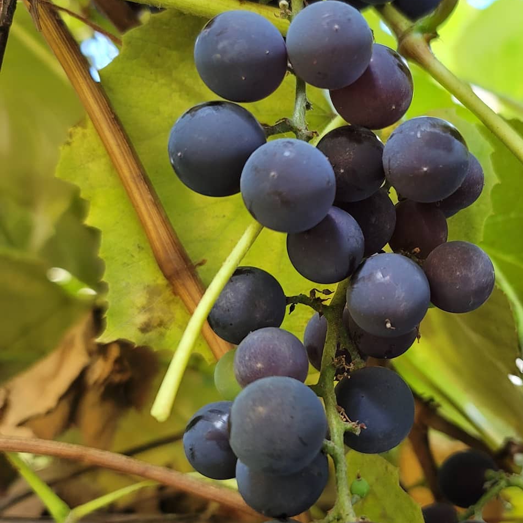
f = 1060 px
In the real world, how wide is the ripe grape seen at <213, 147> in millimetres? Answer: 15 mm
